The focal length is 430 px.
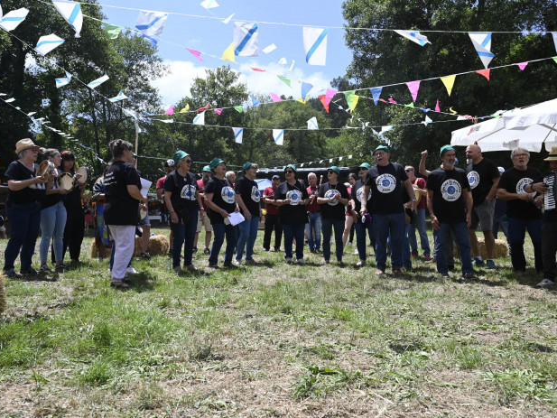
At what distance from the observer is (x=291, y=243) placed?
866 cm

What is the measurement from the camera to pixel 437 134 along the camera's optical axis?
70.3 ft

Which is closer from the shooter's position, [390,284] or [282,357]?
[282,357]

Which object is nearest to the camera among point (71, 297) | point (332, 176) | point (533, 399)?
point (533, 399)

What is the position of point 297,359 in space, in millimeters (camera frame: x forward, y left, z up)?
(3048, -135, -1068)

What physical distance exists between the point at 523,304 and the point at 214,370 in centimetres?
358

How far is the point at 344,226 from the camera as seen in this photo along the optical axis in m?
8.53

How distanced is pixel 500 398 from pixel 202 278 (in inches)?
182

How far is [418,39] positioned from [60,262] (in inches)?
292

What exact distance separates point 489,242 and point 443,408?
5705mm

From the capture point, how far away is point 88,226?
22873 millimetres

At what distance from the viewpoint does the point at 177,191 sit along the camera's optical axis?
278 inches

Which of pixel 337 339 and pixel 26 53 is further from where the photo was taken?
pixel 26 53

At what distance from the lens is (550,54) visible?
67.3 feet

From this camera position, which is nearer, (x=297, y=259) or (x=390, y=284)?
(x=390, y=284)

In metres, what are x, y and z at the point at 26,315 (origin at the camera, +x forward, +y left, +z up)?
(4.18, 2.39, -1.01)

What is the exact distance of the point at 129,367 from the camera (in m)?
2.90

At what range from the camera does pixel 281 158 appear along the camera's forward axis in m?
54.4

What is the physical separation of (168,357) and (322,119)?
6752 centimetres

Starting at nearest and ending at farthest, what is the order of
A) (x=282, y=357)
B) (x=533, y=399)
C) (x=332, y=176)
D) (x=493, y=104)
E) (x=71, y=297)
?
1. (x=533, y=399)
2. (x=282, y=357)
3. (x=71, y=297)
4. (x=332, y=176)
5. (x=493, y=104)

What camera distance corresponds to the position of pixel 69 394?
2532 mm

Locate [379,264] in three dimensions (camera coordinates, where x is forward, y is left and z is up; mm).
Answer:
(6885, -1629, -886)

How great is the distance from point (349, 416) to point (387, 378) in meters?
0.54
